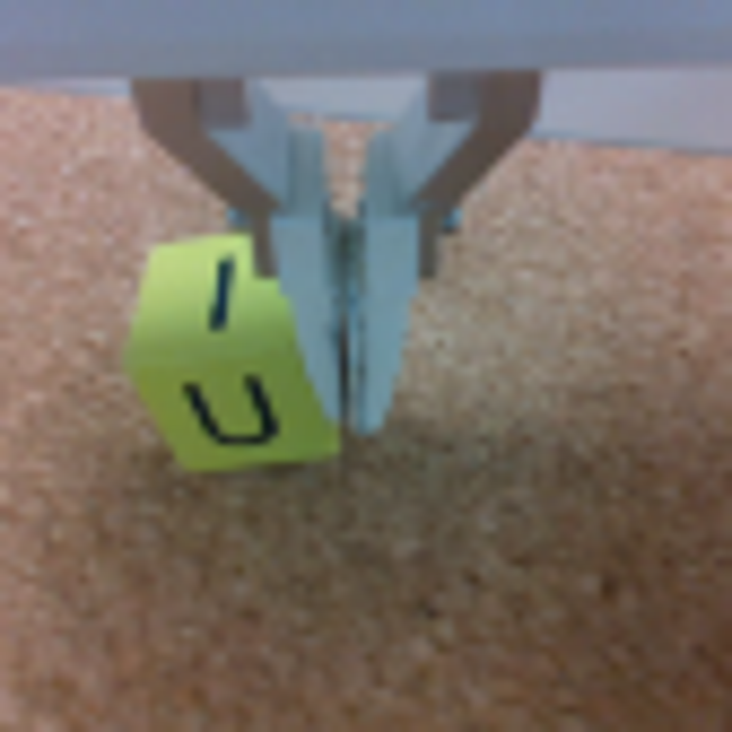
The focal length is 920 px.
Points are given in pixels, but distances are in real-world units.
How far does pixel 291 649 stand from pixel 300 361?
5.3 cm

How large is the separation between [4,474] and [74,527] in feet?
0.070

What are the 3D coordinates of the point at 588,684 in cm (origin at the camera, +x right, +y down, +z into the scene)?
(3.8, 5.7, 16.6)

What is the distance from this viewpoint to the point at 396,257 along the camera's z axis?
144 millimetres

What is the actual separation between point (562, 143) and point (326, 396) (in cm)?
14.2

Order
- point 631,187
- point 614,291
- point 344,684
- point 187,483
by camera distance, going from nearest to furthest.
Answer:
point 344,684 → point 187,483 → point 614,291 → point 631,187

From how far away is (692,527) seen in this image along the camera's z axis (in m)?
0.188

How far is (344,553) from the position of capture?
18.4 centimetres

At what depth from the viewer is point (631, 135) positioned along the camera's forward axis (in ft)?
0.901

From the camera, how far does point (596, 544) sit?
7.30 inches

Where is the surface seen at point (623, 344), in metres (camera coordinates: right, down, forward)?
(0.060, -0.006, 0.222)

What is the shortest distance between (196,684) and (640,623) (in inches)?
3.27

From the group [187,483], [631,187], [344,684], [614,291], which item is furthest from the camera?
[631,187]

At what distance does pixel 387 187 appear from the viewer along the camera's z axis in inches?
5.62

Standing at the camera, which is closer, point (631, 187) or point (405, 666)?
point (405, 666)

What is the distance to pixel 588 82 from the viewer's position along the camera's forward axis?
0.285 meters

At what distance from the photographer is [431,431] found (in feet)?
0.671

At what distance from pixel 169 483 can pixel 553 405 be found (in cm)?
8.7

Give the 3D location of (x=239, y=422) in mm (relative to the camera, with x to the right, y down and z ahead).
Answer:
(-28, 11, 188)

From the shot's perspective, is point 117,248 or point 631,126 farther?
point 631,126

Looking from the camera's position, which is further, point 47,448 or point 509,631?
point 47,448

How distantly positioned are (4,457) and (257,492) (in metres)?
0.055

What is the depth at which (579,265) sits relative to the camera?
0.788ft
